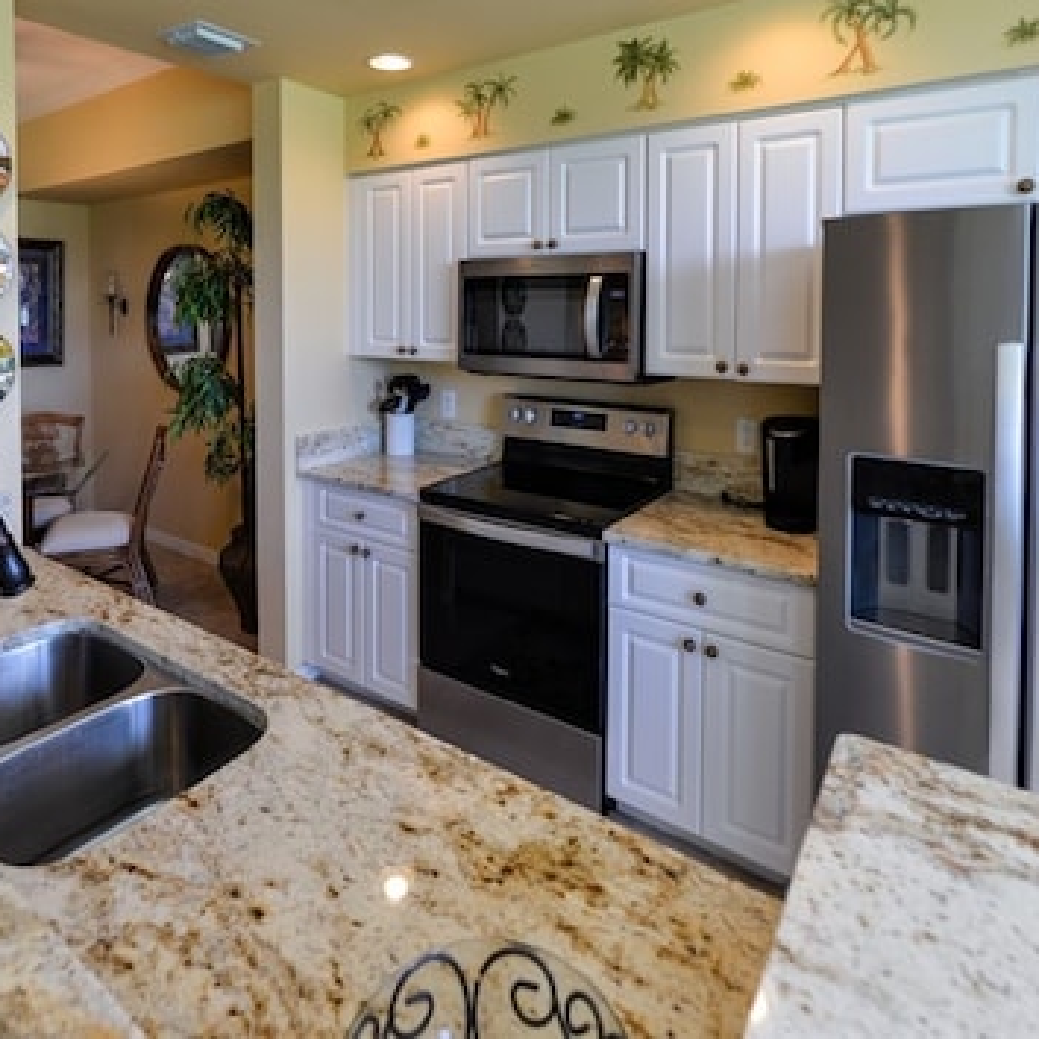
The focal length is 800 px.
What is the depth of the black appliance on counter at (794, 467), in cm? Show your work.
Endpoints: (790, 415), (790, 533)
True size ≈ 33.6 cm
Apparent size = 533 − 415 = 118 px
Depth = focal length × true size ÷ apparent size = 800 × 33.6 ÷ 118 = 227.8 cm
